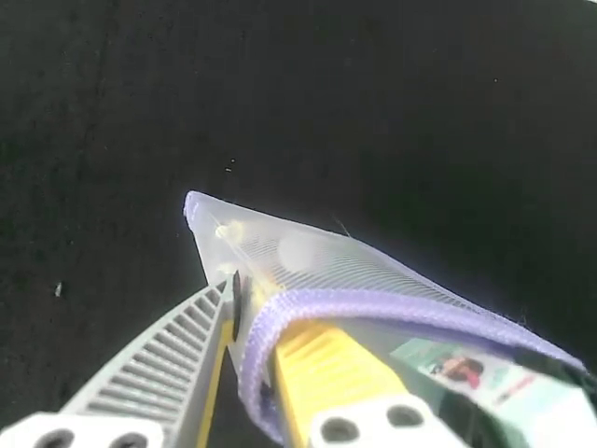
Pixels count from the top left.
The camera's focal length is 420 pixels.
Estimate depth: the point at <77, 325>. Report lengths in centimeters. The z-distance from the camera to the point at <77, 325> is 27.9 centimeters.
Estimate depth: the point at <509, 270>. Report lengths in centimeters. The z-distance from the camera to the point at <509, 270> is 34.0 centimeters.
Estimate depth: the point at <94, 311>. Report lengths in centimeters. The z-distance from the camera to the point at <94, 311> is 28.2 centimeters.
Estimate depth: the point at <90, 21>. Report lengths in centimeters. The z-distance from the camera to the point at <90, 21> is 31.2 centimeters.
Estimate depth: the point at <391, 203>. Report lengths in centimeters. The z-distance from the camera to the point at <391, 203> is 33.2 centimeters.
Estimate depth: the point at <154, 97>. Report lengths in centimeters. The z-distance from the camera to the point at <154, 97> is 31.0 centimeters.
